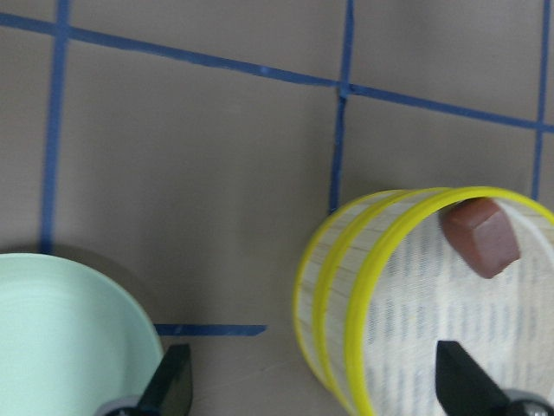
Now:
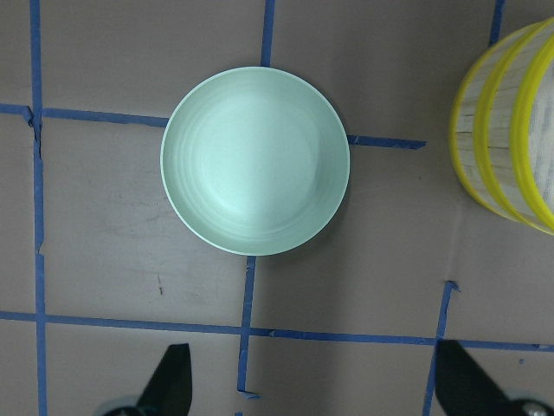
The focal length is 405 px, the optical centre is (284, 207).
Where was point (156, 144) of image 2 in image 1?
out of view
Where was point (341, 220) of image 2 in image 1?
out of view
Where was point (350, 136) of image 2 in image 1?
[169, 326]
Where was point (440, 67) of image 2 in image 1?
[276, 239]
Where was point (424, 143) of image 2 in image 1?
[264, 328]
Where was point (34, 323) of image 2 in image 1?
out of view
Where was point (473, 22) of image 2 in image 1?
[310, 189]
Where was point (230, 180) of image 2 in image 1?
out of view
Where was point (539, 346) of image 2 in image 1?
out of view
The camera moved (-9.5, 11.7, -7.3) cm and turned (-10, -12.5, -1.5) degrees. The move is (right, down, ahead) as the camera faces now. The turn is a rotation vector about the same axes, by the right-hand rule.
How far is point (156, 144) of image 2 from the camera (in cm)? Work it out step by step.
Match in image 1: out of view, so can't triangulate
Depth by eye ≈ 43.7 cm
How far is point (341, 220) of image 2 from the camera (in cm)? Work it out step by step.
Match in image 1: out of view, so can't triangulate
Depth by eye ≈ 46.5 cm
